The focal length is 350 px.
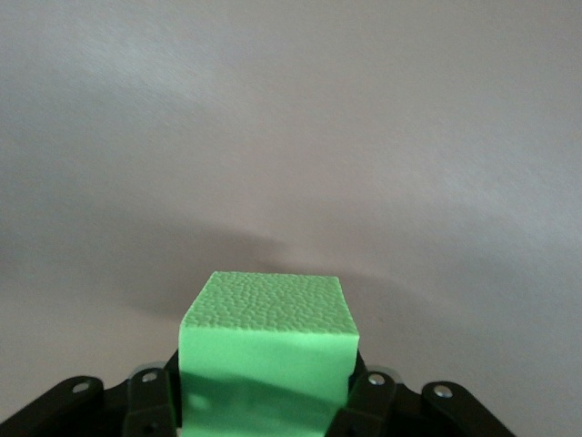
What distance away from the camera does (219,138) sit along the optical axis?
215 mm

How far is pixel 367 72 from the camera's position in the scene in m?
0.207

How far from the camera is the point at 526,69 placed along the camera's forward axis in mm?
205

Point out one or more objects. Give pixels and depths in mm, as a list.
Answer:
- green block [268, 346]: 113 mm

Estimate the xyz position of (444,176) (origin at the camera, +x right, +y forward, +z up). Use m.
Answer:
(0.093, 0.217, 0.029)

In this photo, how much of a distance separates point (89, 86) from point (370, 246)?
19.9 cm

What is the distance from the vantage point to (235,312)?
0.125 metres

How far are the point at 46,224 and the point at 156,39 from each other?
137 millimetres

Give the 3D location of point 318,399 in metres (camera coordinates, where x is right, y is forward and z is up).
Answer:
(0.008, 0.117, -0.059)

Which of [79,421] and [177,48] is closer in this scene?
[79,421]

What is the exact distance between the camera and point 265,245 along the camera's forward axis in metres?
0.228

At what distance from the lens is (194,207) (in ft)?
0.734

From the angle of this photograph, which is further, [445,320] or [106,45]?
[445,320]

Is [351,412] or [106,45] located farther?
[106,45]

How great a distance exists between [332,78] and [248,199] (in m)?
0.088

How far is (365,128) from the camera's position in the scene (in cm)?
21.3

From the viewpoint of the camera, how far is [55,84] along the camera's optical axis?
21.1 cm

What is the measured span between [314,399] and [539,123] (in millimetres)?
207
